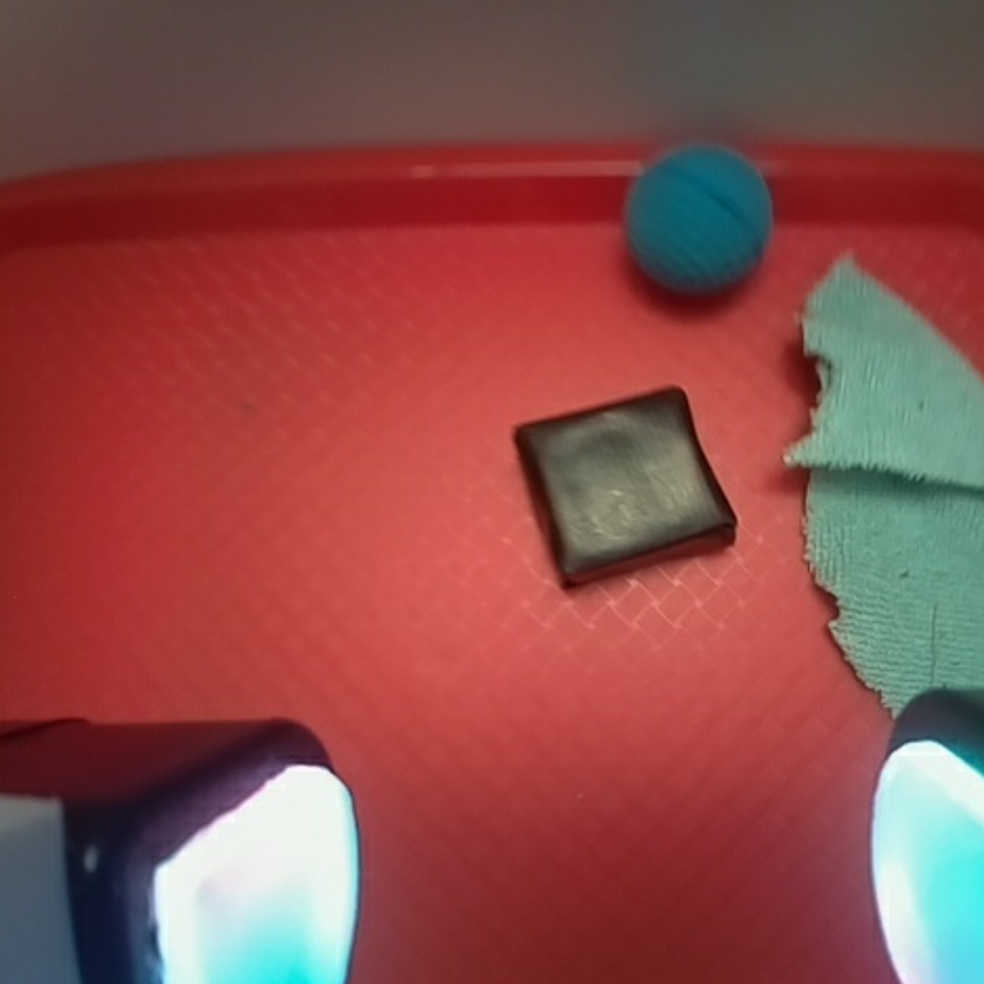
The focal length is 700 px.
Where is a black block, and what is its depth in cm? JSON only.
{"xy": [622, 483], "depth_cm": 18.3}
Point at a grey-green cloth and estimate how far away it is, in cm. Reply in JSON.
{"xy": [947, 515], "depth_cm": 19.2}
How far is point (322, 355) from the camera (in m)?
0.210
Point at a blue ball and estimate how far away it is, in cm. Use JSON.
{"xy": [699, 217], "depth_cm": 19.1}
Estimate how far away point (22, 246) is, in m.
0.216
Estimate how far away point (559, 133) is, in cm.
20.8
